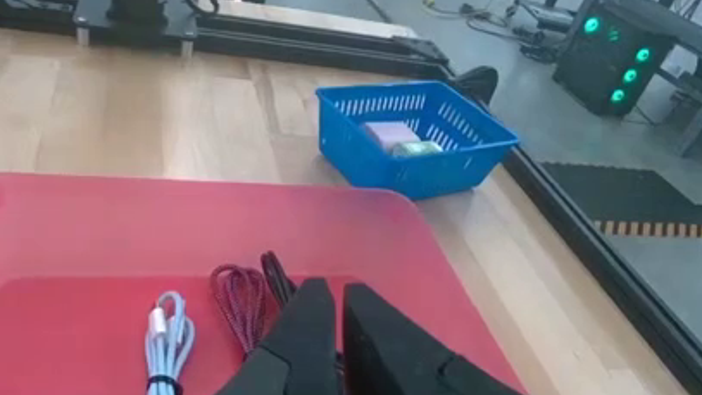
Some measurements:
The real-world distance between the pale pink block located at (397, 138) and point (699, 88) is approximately 346 centimeters.
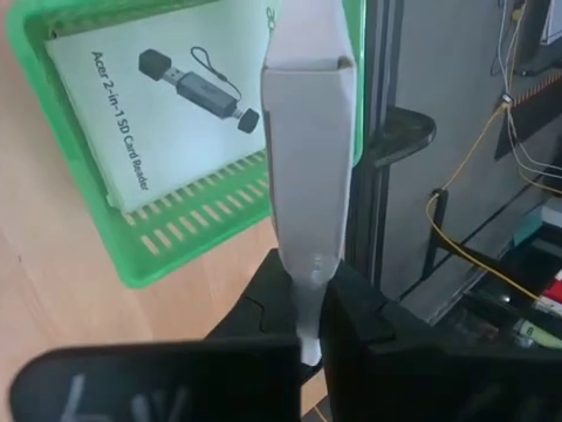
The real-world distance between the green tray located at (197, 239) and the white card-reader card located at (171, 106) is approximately 7 centimeters.
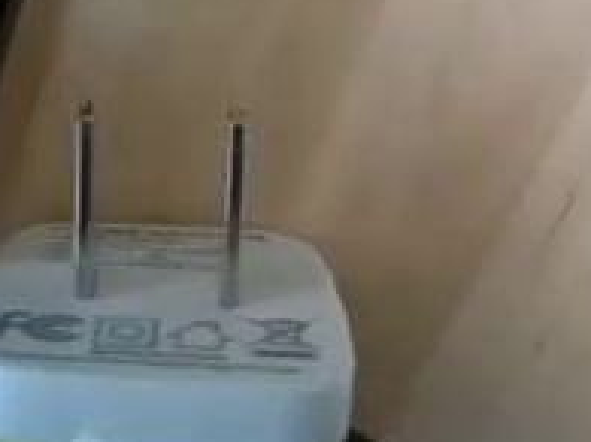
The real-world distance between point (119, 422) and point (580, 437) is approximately 6 centimeters.
